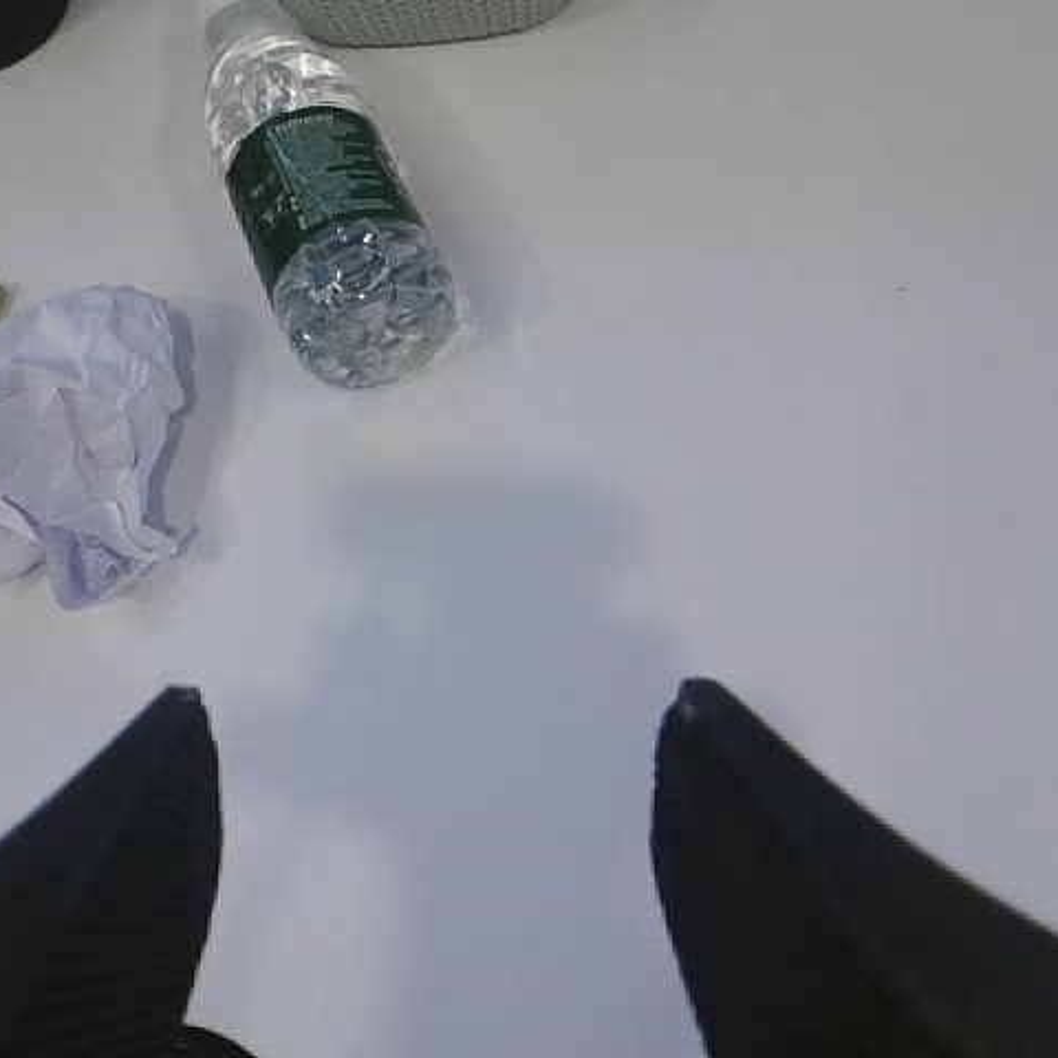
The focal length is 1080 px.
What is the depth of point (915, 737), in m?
0.311
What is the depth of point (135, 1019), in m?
0.091
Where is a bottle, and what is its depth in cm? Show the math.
Pixel: (349, 263)
Opposite edges: (244, 228), (387, 155)
Span in the image = √((387 - 244)² + (228 - 155)²) = 161 px
Physical span ≈ 5.5 cm
Distance from the camera = focal length · physical span / span in the image = 1080 · 5.5 / 161 = 36.9 cm
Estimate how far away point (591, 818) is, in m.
0.320
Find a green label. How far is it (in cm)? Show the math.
Pixel: (309, 170)
Opposite edges: (240, 219), (384, 152)
Span in the image = √((384 - 240)² + (219 - 152)²) = 159 px
Physical span ≈ 5.4 cm
Distance from the camera = focal length · physical span / span in the image = 1080 · 5.4 / 159 = 36.7 cm
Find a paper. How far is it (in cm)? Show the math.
Pixel: (49, 406)
Opposite edges: (30, 570), (71, 293)
Span in the image = √((71 - 30)² + (570 - 293)²) = 280 px
Physical span ≈ 9.7 cm
Distance from the camera = focal length · physical span / span in the image = 1080 · 9.7 / 280 = 37.4 cm
